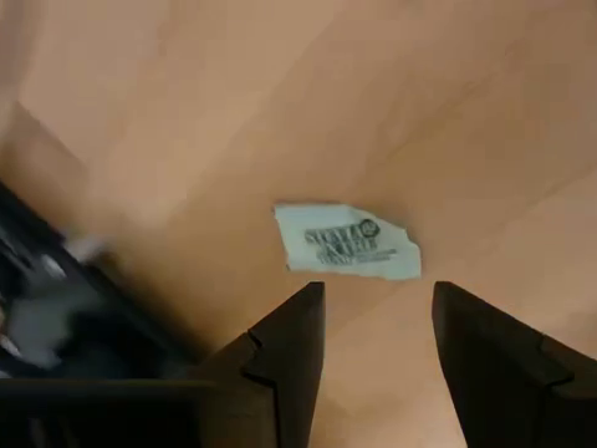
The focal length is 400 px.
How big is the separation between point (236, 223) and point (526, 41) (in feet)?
0.445

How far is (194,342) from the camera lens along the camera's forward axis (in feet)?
0.811

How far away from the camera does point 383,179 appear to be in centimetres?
15.6

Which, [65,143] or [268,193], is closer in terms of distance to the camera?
[268,193]

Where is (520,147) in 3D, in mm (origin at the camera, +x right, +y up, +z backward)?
(76, 26, -132)

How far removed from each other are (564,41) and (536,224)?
6.2 cm

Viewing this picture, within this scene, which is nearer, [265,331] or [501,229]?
[265,331]

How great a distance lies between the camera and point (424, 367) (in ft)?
0.626

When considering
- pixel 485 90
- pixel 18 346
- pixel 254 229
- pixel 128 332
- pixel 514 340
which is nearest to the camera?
pixel 514 340

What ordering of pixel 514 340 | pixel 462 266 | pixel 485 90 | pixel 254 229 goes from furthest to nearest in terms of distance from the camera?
pixel 254 229 → pixel 462 266 → pixel 485 90 → pixel 514 340

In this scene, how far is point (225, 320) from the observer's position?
22.7cm

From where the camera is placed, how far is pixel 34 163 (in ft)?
0.739

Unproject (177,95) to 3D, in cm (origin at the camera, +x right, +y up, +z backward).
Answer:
(-5.0, 5.4, -17.3)

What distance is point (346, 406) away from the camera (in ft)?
0.736

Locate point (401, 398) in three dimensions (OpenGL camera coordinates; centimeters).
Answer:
(5.4, -9.2, -20.7)

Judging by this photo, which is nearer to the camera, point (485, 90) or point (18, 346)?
point (485, 90)

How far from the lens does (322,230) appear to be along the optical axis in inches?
6.95

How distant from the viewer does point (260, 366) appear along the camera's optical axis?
2.44 inches

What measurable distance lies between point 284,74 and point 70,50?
10.1cm

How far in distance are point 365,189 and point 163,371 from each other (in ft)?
0.517

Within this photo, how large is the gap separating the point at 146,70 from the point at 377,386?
18.6 cm

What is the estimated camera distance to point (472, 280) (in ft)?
0.529
